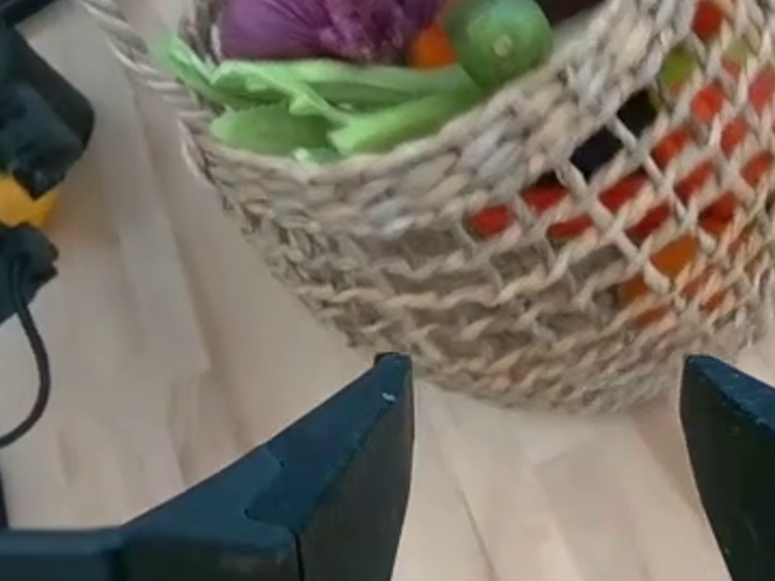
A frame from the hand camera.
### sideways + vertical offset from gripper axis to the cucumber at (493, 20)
0.9 cm to the left / 4.8 cm up

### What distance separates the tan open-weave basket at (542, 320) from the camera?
~29.4 cm

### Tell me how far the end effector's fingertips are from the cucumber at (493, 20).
~16.4 cm

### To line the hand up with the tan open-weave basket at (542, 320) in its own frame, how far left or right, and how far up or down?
1.2 cm to the right / 7.2 cm down

